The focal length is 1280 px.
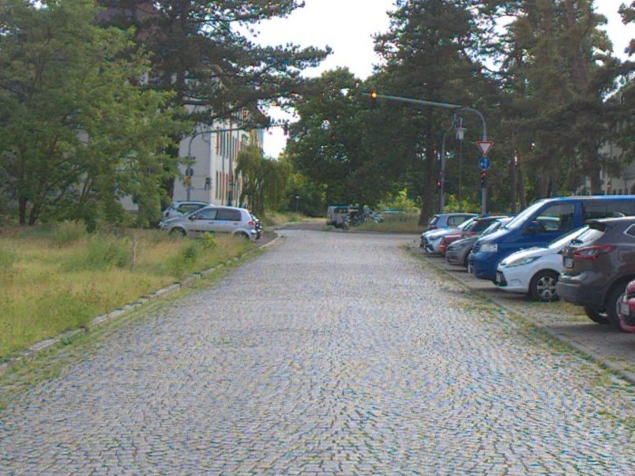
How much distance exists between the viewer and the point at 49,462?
26.6 feet

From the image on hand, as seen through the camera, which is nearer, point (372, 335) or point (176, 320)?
point (372, 335)

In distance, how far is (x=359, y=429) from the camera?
9102mm

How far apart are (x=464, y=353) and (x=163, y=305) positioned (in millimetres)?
8620

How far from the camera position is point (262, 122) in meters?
67.5

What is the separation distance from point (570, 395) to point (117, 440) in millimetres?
4464

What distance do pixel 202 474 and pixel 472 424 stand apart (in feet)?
8.51

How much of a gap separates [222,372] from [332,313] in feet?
23.6

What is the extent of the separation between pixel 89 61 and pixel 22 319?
113ft

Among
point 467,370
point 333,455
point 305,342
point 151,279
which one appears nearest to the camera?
point 333,455

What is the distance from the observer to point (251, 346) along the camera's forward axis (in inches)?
594

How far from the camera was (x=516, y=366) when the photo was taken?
43.6 feet

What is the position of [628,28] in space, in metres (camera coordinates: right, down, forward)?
(11.85, -7.62, 48.19)

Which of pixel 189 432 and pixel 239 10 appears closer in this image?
pixel 189 432

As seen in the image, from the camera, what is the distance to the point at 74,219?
157 ft

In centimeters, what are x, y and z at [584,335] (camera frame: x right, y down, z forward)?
(374, 129, 1779)

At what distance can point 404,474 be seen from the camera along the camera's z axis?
7493 millimetres

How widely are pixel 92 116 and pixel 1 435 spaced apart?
1509 inches

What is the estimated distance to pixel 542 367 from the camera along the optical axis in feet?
44.3

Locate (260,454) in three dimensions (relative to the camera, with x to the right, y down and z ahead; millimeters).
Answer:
(-361, 1312, 8152)

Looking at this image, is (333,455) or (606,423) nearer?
(333,455)

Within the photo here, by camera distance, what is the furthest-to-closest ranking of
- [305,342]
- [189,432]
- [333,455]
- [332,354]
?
[305,342]
[332,354]
[189,432]
[333,455]

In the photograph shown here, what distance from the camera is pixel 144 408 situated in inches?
405
